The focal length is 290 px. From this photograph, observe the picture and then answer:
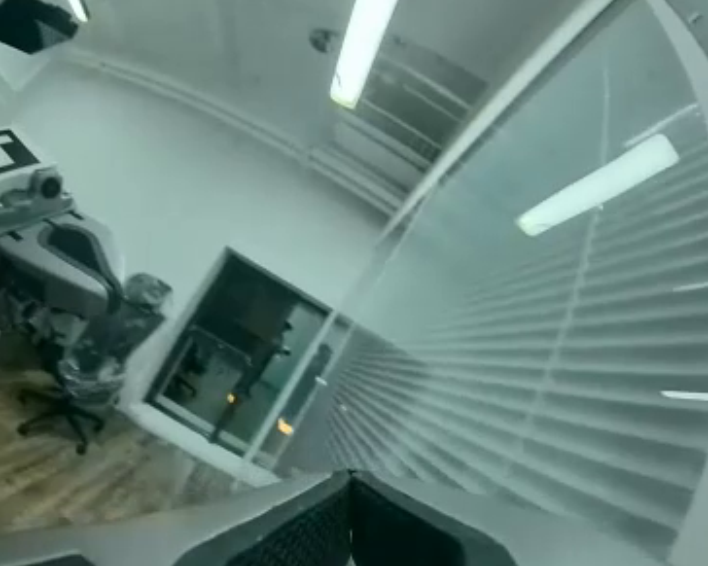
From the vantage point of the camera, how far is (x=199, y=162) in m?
2.990

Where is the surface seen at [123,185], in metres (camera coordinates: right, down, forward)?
(-2.456, -1.134, 2.700)

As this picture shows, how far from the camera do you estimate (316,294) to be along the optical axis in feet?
10.177

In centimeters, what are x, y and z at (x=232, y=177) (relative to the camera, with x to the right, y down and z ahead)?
(-131.0, -117.3, 307.2)

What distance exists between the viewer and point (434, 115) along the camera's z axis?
2.326 m

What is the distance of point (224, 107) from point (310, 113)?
0.963 metres

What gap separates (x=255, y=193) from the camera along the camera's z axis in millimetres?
3115

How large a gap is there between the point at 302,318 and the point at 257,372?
75.9cm

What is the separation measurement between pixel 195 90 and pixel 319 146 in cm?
163.7

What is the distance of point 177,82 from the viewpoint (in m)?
2.894

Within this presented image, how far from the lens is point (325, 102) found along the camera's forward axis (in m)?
2.863

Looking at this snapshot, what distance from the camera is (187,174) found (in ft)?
9.631

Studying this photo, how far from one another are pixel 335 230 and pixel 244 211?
3.291 feet

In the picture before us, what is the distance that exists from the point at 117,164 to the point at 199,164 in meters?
0.942

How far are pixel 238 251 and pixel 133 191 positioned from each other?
1365mm

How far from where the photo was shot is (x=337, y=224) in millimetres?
3264

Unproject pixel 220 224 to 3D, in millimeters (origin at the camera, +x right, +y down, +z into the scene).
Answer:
(-1391, -642, 2972)

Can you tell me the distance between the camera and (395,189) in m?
3.121
